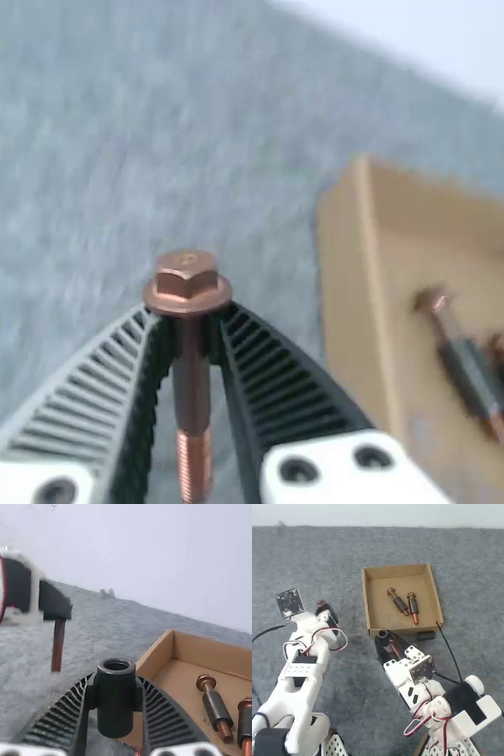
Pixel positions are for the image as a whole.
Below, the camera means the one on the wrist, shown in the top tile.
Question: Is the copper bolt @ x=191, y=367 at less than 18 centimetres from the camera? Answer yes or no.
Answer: Yes

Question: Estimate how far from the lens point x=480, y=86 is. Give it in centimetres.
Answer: 33.2 centimetres

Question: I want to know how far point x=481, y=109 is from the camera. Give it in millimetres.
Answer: 319 millimetres

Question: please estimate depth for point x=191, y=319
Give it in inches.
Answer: 4.5 inches

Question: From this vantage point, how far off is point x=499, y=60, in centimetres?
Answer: 34.8 centimetres

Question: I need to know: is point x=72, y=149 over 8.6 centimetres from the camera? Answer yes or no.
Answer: Yes

